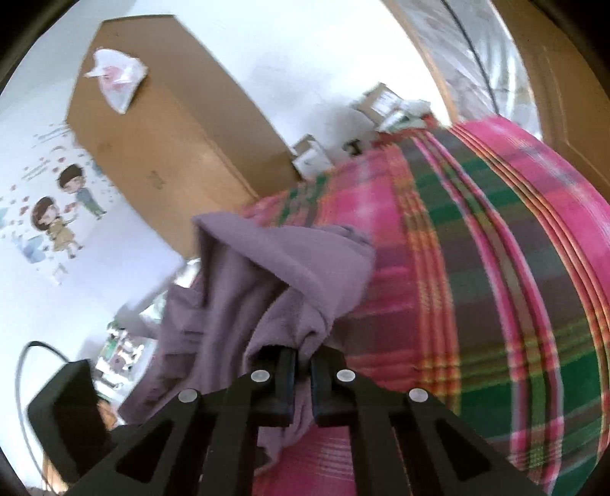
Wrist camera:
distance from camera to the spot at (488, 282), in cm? 13.6
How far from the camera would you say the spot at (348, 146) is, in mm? 1187
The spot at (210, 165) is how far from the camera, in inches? 34.9
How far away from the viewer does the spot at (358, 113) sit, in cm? 105.5
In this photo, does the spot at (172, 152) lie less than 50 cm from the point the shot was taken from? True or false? false
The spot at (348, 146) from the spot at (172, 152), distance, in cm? 92.7
